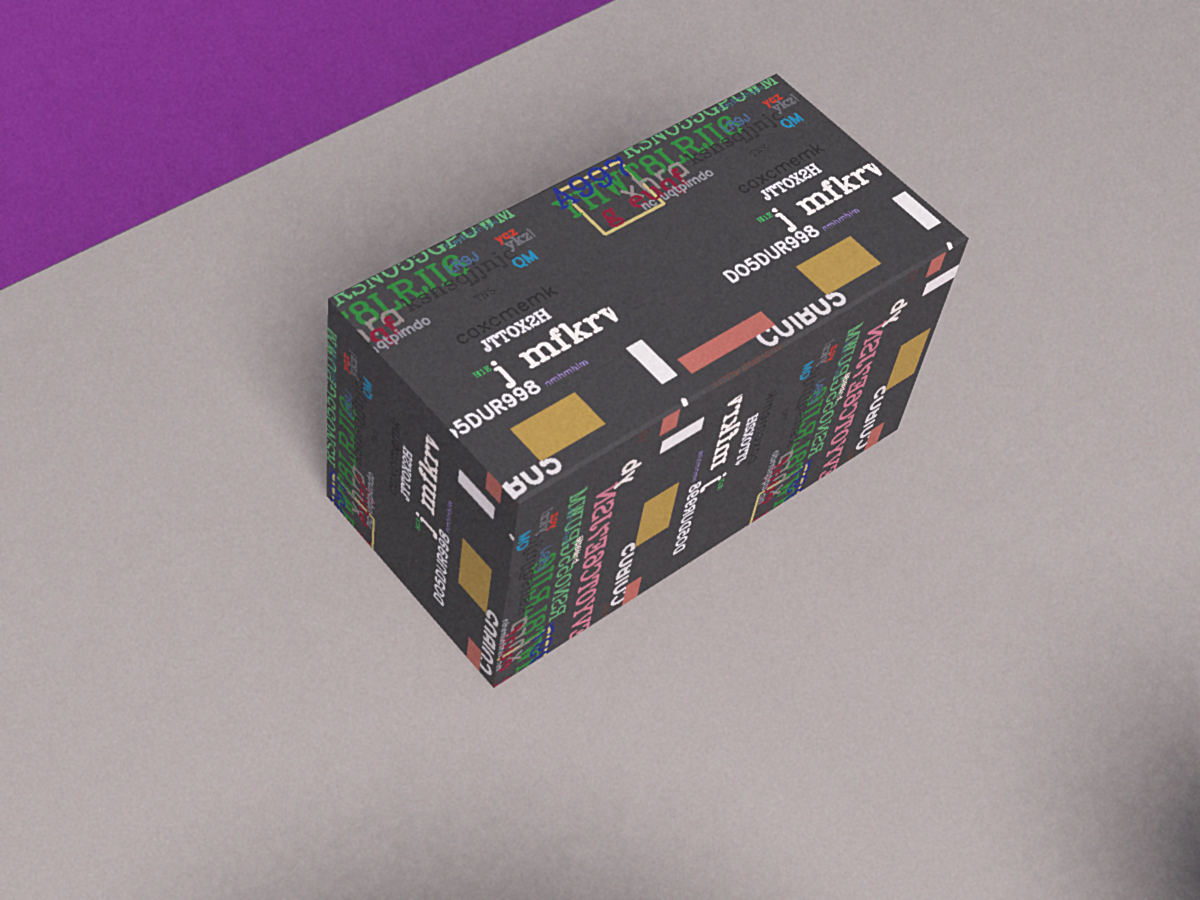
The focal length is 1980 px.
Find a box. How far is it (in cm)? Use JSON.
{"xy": [629, 368], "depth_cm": 40.7}
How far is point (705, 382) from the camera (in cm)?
40.7
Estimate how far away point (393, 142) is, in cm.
54.1
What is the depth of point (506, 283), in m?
0.42
